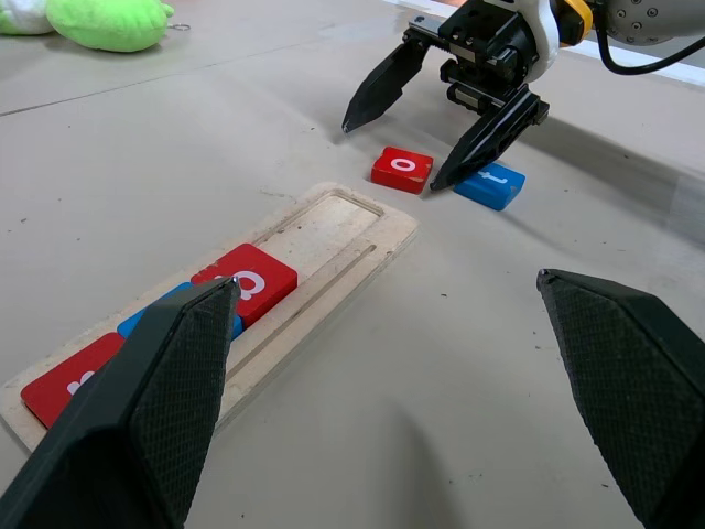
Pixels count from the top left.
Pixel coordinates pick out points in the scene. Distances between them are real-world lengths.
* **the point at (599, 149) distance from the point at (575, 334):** 11 in
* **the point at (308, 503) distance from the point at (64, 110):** 11 in
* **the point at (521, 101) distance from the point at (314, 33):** 12 in
